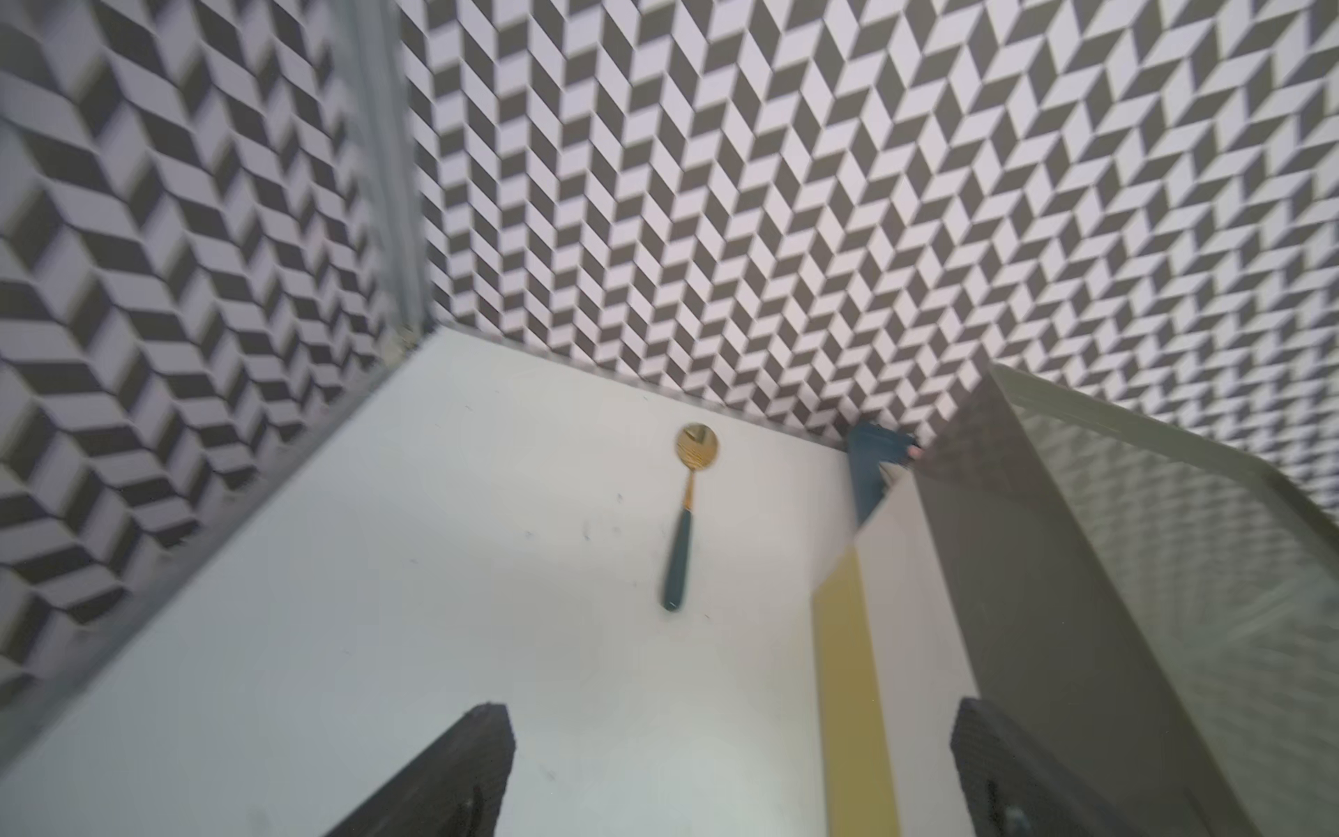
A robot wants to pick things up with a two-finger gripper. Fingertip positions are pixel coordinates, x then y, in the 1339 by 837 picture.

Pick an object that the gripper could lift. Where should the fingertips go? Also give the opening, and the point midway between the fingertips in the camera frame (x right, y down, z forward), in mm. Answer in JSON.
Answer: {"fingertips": [[665, 444], [723, 457]], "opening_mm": 60, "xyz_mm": [-15, 4, 463]}

